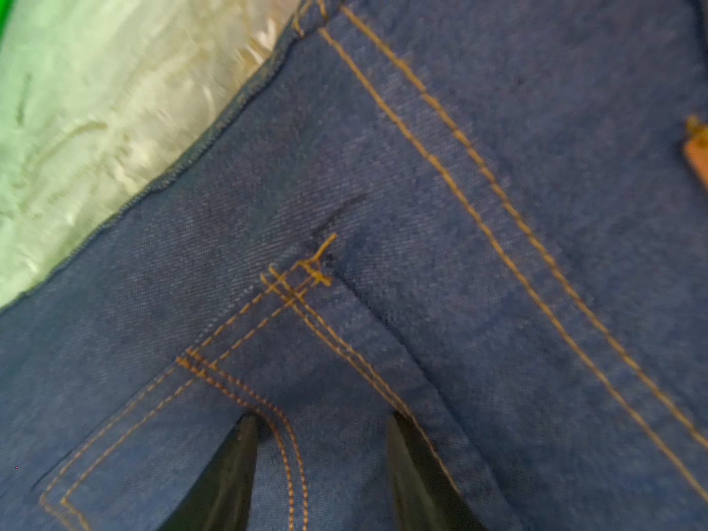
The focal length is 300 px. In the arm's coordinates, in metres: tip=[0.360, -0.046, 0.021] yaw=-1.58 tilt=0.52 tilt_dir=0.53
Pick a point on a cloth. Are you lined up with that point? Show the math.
Cloth: at (437, 235)
Spot straight below the gripper: (322, 421)
Gap right in the image ≈ 0.035 m
Gap up in the image ≈ 0.057 m
Image right, in the arm's axes = (cos(yaw), sin(yaw)) = (cos(-1.58), sin(-1.58)) = (-0.009, -1.000)
Image up, in the arm's axes = (-sin(yaw), cos(yaw)) = (1.000, -0.009)
Move = gap right · image right + gap up · image up = 0.035 · (-0.009, -1.000) + 0.057 · (1.000, -0.009) = (0.057, -0.036) m
Goal = tip + move = (0.360, -0.046) + (0.057, -0.036) = (0.417, -0.082) m
Distance to move = √(0.057² + (-0.036)²) = 0.067 m
Lined up (within 0.02 m)? 0.067 ≥ 0.02, so no
